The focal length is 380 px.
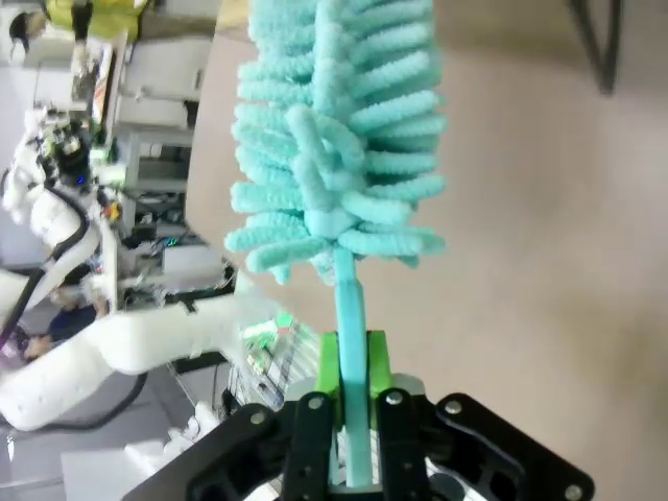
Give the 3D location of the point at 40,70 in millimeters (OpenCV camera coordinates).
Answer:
(-4154, -2658, 3622)

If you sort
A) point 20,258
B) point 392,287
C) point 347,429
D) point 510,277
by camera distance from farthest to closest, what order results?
point 20,258, point 392,287, point 510,277, point 347,429

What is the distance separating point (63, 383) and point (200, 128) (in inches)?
23.67

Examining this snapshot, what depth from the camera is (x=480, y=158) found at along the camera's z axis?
1.108 ft

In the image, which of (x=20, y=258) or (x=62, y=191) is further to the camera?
(x=20, y=258)

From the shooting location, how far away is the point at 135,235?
77.49 inches

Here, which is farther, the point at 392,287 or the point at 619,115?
the point at 392,287

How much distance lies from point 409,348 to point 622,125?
0.322 m

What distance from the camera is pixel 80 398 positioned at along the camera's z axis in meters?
0.559

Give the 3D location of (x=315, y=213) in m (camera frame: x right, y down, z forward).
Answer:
(-0.006, -0.014, 0.112)

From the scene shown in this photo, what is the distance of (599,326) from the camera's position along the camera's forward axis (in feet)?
0.873

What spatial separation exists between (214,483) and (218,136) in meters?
0.727

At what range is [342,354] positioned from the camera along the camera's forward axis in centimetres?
12.0

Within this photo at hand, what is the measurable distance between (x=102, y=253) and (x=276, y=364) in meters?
1.821

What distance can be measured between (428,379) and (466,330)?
78 mm

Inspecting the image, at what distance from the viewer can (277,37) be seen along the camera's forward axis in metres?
0.113

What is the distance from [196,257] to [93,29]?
1.570 m

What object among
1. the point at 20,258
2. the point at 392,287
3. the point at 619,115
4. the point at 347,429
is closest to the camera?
the point at 347,429

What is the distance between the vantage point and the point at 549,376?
301 millimetres

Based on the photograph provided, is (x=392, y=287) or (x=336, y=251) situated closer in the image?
(x=336, y=251)

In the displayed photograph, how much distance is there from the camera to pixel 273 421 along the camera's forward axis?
0.097 meters

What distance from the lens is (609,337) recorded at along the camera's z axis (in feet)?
0.851

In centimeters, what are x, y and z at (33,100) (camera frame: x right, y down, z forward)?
(-424.8, -223.4, 373.1)
